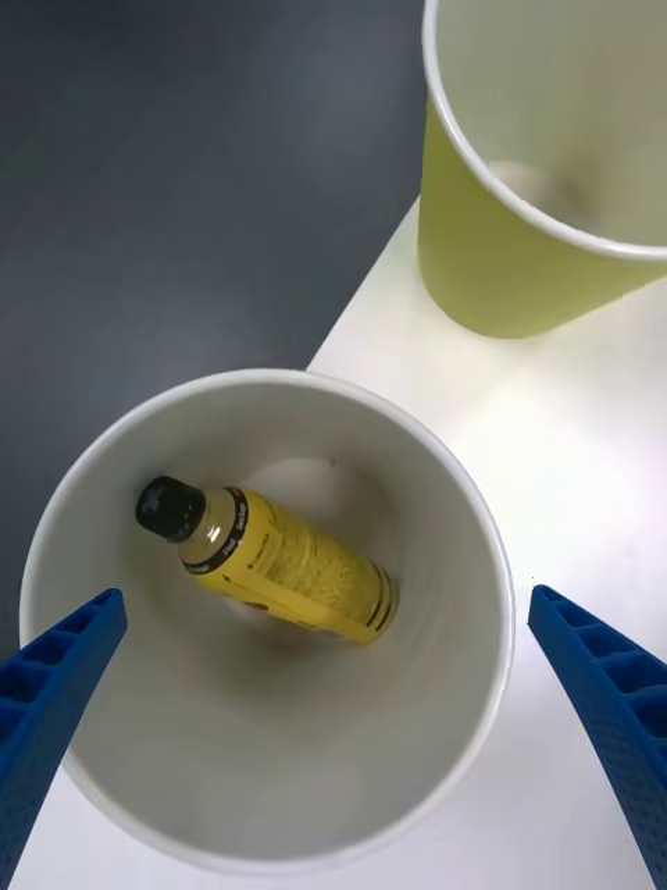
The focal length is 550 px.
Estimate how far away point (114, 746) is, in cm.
24.4
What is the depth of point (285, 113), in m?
1.02
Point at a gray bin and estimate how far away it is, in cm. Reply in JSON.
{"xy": [263, 779], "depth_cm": 27.2}
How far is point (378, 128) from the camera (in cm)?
96.5
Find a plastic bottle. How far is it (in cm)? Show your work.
Position in the image: (271, 556)
Edges: (239, 603), (291, 514)
Size in the image = √((291 - 239)² + (603 - 514)²) = 103 px
Physical size ≈ 6.1 cm
Depth = focal length · physical size / size in the image = 550 · 6.1 / 103 = 32.6 cm
